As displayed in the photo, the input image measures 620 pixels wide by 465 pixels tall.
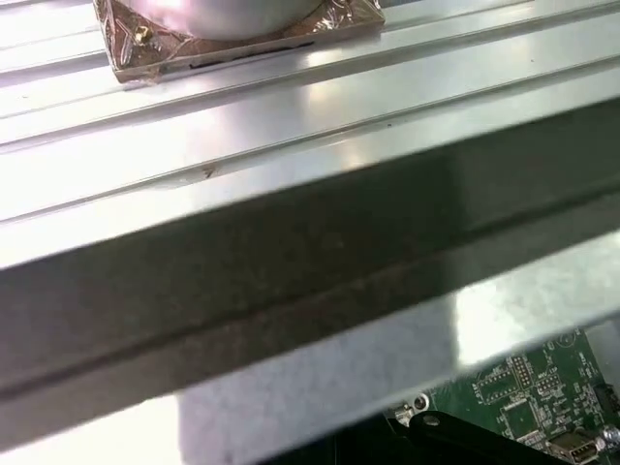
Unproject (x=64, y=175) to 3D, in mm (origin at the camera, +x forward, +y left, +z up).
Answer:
(205, 133, 33)

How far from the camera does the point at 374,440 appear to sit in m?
0.10

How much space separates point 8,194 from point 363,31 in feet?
0.72

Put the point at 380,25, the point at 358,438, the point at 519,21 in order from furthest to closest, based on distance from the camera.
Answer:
the point at 519,21, the point at 380,25, the point at 358,438

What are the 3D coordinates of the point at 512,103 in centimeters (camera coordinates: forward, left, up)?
(24.4, -13.0, 8.6)

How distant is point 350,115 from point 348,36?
0.05 m

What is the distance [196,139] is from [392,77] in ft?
0.41

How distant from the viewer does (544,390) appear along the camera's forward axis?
0.618ft

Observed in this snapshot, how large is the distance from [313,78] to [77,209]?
0.15m

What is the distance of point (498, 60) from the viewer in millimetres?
250

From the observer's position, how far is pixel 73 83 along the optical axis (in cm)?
20.8

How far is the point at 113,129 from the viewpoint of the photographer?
0.697ft

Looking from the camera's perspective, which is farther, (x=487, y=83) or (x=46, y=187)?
(x=487, y=83)

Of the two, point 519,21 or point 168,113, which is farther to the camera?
point 519,21

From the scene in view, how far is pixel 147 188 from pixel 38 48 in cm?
9.8

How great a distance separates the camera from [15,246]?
0.19 m

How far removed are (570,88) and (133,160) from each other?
0.28 meters

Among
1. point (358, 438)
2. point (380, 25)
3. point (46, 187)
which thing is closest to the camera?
point (358, 438)

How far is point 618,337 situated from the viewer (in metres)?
0.21

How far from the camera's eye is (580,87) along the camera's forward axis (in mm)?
251

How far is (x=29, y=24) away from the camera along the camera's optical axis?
21.0 cm

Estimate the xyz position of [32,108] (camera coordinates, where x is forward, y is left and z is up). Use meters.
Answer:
(0.204, 0.150, 0.069)

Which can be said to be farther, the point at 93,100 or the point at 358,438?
the point at 93,100
